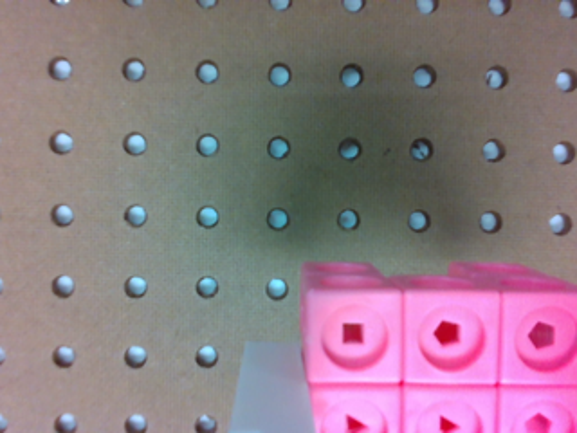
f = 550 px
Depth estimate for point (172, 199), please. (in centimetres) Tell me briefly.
In camera coordinates, point (172, 199) has a depth of 19.7 cm.
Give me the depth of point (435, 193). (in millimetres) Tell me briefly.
Relative to the camera, point (435, 193) sits at a depth of 198 mm.
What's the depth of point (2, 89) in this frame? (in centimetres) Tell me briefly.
In camera coordinates, point (2, 89) has a depth of 19.3 cm.
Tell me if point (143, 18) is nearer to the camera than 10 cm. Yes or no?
no
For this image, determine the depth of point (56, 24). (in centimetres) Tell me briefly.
Point (56, 24) appears at a camera distance of 19.1 cm.
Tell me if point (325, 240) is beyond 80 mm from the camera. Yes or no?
yes
